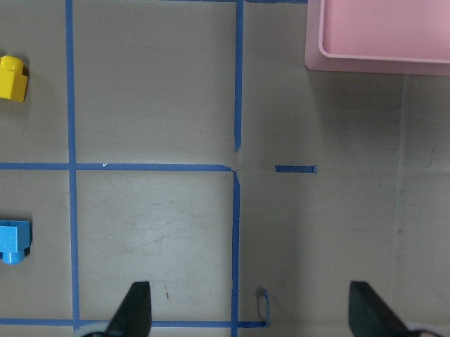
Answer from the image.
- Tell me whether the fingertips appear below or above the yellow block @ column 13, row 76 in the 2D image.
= below
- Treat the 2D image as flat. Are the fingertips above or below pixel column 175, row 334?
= above
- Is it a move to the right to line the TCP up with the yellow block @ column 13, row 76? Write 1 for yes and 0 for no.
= 0
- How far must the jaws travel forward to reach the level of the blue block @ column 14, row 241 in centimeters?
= 28.4
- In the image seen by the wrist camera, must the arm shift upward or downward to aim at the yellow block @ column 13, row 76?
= up
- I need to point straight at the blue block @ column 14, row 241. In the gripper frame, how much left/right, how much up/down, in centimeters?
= left 31.1; down 7.6
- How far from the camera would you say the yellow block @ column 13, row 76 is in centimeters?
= 43.5
